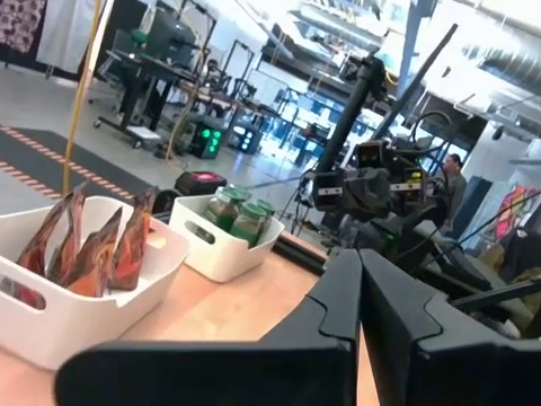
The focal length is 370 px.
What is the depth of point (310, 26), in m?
5.07
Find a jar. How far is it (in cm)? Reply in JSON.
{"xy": [247, 226], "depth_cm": 60.6}
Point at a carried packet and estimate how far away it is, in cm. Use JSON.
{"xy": [132, 244], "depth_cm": 41.8}
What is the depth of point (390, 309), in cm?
7.0
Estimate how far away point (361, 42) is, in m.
4.89
